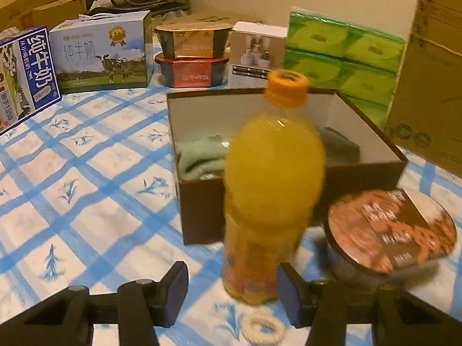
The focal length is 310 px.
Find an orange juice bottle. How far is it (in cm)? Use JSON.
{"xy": [276, 158], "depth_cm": 23.3}
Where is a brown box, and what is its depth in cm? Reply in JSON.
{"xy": [198, 114], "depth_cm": 55.8}
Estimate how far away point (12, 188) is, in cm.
48.5
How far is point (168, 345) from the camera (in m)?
0.319
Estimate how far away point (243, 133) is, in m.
0.243
